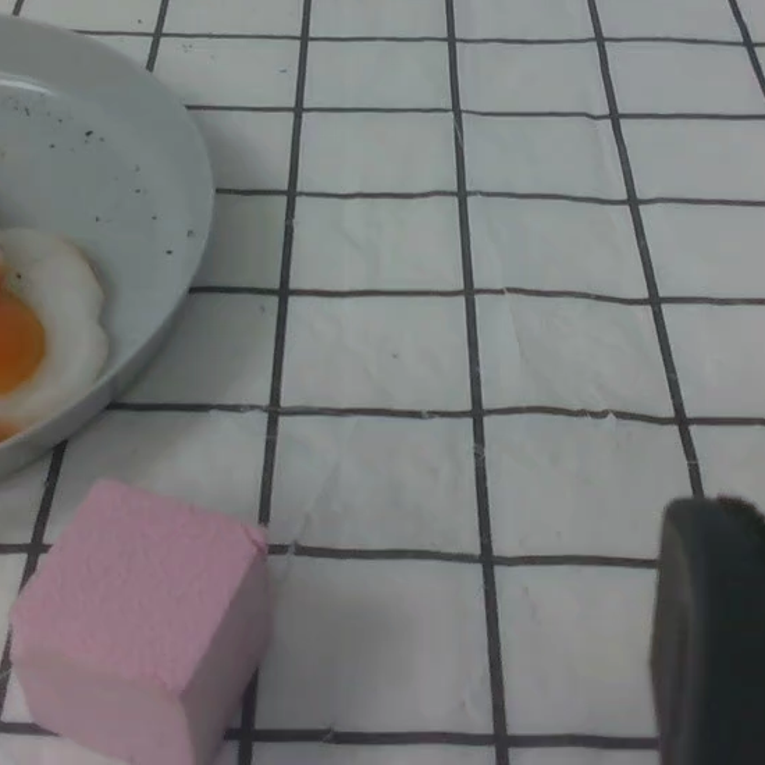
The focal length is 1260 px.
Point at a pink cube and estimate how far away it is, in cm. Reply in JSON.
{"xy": [142, 607], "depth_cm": 21.8}
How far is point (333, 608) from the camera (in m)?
0.256
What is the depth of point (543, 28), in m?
0.416
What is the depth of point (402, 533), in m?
0.270
